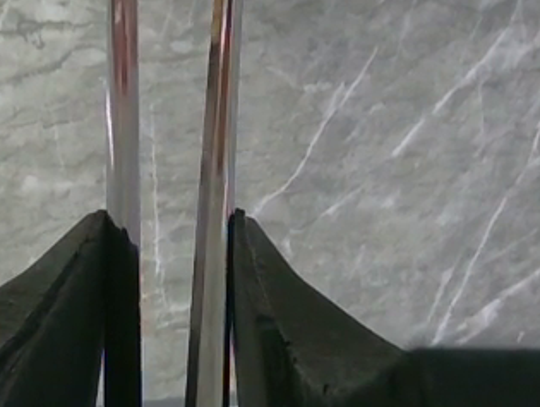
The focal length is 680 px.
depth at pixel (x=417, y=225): 374 mm.
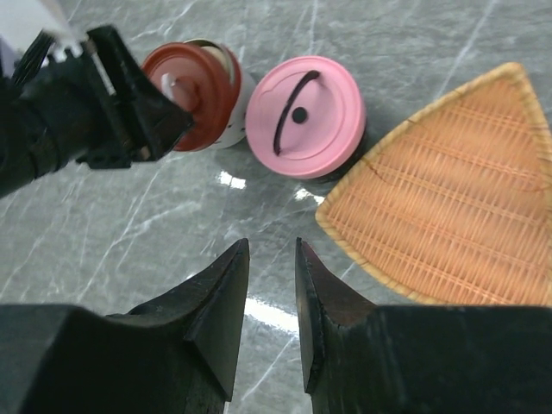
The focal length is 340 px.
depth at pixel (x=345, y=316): 70 mm.
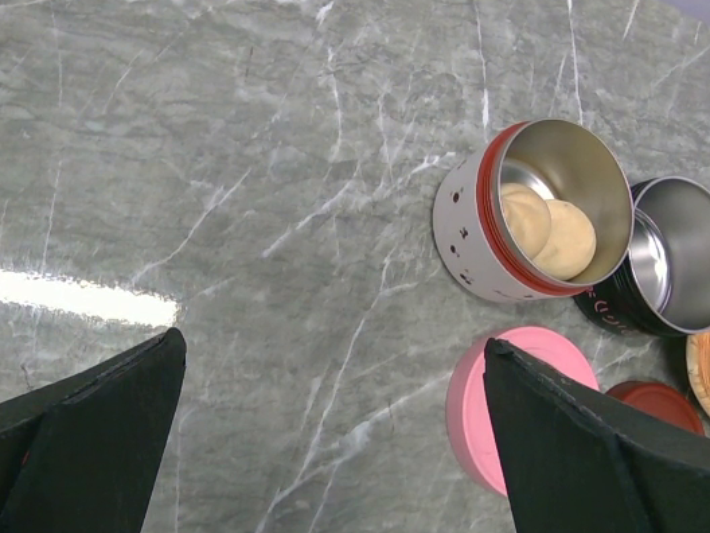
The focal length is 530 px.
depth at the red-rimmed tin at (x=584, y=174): 368 mm.
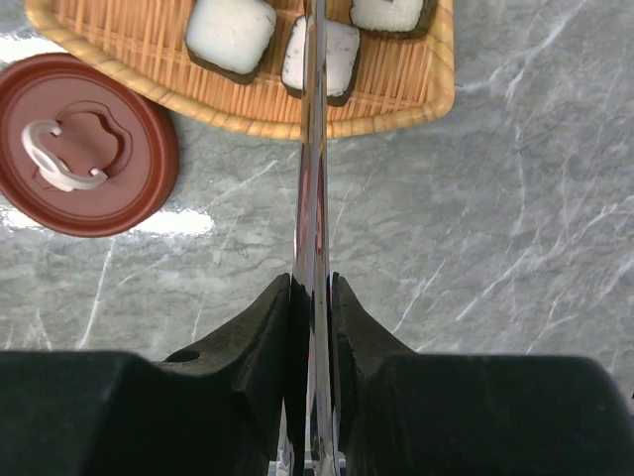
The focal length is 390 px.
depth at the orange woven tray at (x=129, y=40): 217 mm.
